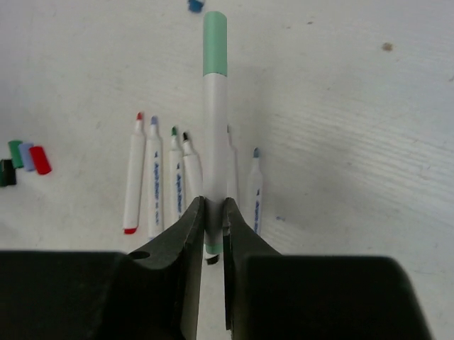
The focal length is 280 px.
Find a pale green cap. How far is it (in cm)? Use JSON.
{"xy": [215, 20], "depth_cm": 14.0}
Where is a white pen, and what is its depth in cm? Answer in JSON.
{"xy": [137, 138], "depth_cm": 24.6}
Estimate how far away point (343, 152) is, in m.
0.198
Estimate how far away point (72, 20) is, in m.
0.275
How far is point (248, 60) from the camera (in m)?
0.217
